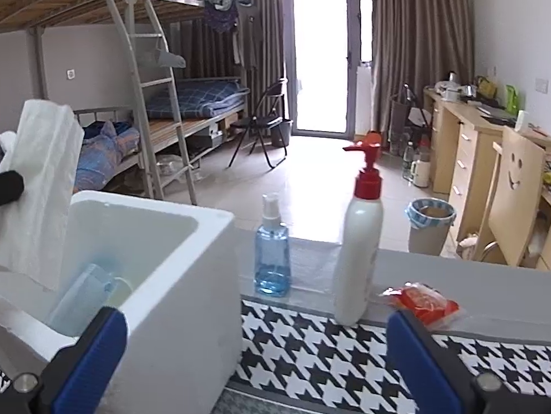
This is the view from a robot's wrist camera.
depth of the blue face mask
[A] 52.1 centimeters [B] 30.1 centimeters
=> [B] 30.1 centimeters
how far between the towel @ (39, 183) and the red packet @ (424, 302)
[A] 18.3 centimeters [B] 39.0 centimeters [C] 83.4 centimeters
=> [B] 39.0 centimeters
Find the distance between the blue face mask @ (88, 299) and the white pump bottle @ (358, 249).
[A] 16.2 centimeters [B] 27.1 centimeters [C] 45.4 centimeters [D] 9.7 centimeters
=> [B] 27.1 centimeters
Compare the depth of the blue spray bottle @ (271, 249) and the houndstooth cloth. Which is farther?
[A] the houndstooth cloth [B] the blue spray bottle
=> [B] the blue spray bottle
